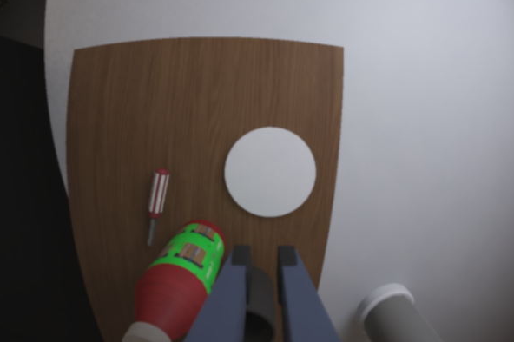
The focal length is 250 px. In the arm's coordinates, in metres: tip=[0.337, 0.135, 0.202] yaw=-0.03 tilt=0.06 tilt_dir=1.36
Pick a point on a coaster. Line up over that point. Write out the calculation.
Coaster: pixel (270, 172)
Going straight down, the gripper lands at: (263, 180)
Gap right in the image ≈ 0.007 m
Gap up in the image ≈ 0.008 m
Image right, in the arm's axes = (cos(yaw), sin(yaw)) = (cos(-0.03), sin(-0.03)) = (1.000, -0.030)
Image up, in the arm's axes = (-sin(yaw), cos(yaw)) = (0.030, 1.000)
Move = gap right × image right + gap up × image up = 0.007 × (1.000, -0.030) + 0.008 × (0.030, 1.000) = (0.007, 0.008) m
Target = tip + move = (0.337, 0.135) + (0.007, 0.008) = (0.344, 0.143) m
Length of the move = √(0.007² + 0.008²) = 0.011 m
Already lined up (within 0.02 m)? 0.011 < 0.02, so yes
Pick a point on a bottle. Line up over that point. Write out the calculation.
Bottle: pixel (174, 290)
Going straight down, the gripper lands at: (263, 180)
Gap right in the image ≈ -0.061 m
Gap up in the image ≈ -0.056 m
Image right, in the arm's axes = (cos(yaw), sin(yaw)) = (cos(-0.03), sin(-0.03)) = (1.000, -0.030)
Image up, in the arm's axes = (-sin(yaw), cos(yaw)) = (0.030, 1.000)
Move = gap right × image right + gap up × image up = -0.061 × (1.000, -0.030) + (-0.056) × (0.030, 1.000) = (-0.063, -0.054) m
Target = tip + move = (0.337, 0.135) + (-0.063, -0.054) = (0.274, 0.081) m
Length of the move = √((-0.063)² + (-0.054)²) = 0.083 m
Already lined up (within 0.02 m)? 0.083 ≥ 0.02, so no
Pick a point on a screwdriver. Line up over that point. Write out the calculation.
Screwdriver: pixel (156, 200)
Going straight down, the gripper lands at: (263, 180)
Gap right in the image ≈ -0.119 m
Gap up in the image ≈ -0.025 m
Image right, in the arm's axes = (cos(yaw), sin(yaw)) = (cos(-0.03), sin(-0.03)) = (1.000, -0.030)
Image up, in the arm's axes = (-sin(yaw), cos(yaw)) = (0.030, 1.000)
Move = gap right × image right + gap up × image up = -0.119 × (1.000, -0.030) + (-0.025) × (0.030, 1.000) = (-0.120, -0.021) m
Target = tip + move = (0.337, 0.135) + (-0.120, -0.021) = (0.217, 0.114) m
Length of the move = √((-0.120)² + (-0.021)²) = 0.122 m
Already lined up (within 0.02 m)? 0.122 ≥ 0.02, so no
